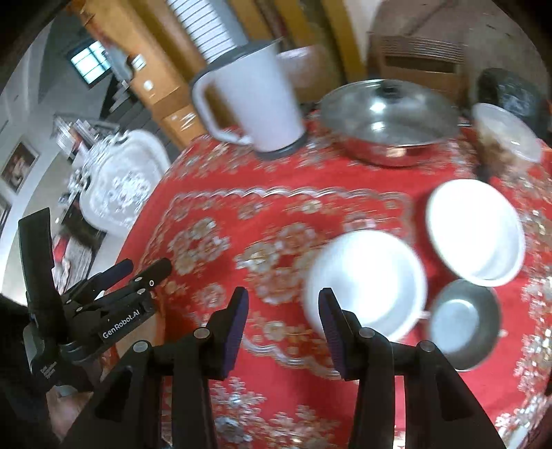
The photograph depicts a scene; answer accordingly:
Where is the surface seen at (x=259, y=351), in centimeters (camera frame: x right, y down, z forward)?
(-3.0, 15.3, 25.7)

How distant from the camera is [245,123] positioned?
0.386m

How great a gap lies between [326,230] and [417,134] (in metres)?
0.283

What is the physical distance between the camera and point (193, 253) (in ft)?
1.284

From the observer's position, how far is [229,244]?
36.9cm

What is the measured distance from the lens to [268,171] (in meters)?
0.431

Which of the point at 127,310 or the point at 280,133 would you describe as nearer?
the point at 127,310

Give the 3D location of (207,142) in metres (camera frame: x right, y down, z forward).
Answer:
(-0.254, -0.323, 0.639)

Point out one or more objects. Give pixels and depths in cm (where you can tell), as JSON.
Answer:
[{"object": "covered food dish", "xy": [507, 135]}, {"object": "small steel bowl", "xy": [463, 323]}, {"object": "lidded steel pot", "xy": [386, 121], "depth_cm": 36.7}]

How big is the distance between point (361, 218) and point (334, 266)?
0.103 metres

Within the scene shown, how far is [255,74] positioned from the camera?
0.934 ft

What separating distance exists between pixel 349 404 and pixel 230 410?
0.539ft

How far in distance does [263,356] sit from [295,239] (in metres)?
0.178

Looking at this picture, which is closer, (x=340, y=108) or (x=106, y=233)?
(x=340, y=108)

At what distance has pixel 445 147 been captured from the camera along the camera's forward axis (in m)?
0.300

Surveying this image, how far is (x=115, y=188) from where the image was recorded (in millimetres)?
713

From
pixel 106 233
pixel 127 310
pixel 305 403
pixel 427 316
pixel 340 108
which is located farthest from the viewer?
pixel 106 233

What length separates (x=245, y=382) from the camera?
0.785 ft
